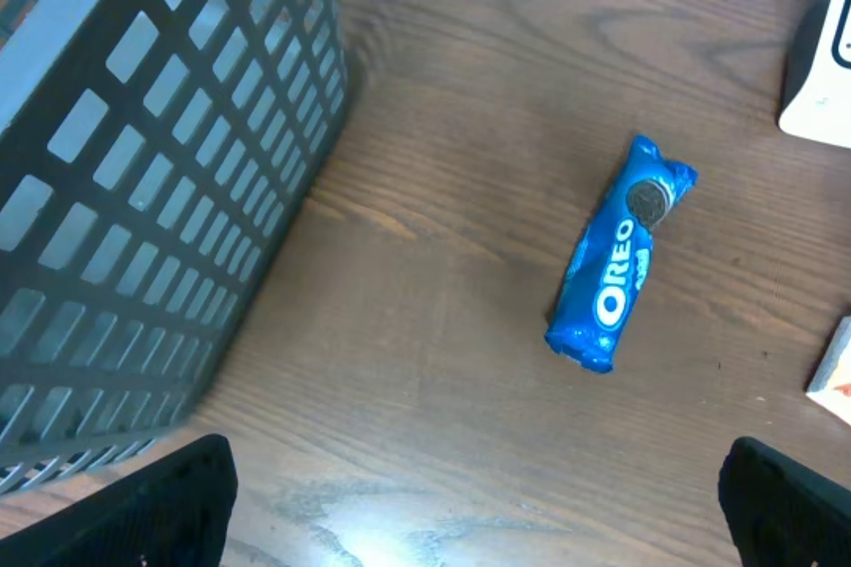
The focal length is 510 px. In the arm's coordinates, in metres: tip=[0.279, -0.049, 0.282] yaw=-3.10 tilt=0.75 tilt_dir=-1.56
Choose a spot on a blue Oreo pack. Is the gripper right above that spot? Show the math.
Blue Oreo pack: at (609, 266)
Where the gripper would land: (459, 444)
Gap right in the picture ≈ 0.109 m
Gap up in the picture ≈ 0.130 m
Picture right, in the arm's axes = (cos(yaw), sin(yaw)) = (cos(-3.10), sin(-3.10)) = (-0.999, -0.042)
Picture up, in the arm's axes = (-sin(yaw), cos(yaw)) = (0.042, -0.999)
Move = gap right · picture right + gap up · picture up = 0.109 · (-0.999, -0.042) + 0.130 · (0.042, -0.999) = (-0.103, -0.134) m
New position = tip + move = (0.279, -0.049) + (-0.103, -0.134) = (0.176, -0.183) m
Distance to move = √((-0.103)² + (-0.134)²) = 0.169 m
Lined up (within 0.02 m)? 0.169 ≥ 0.02, so no
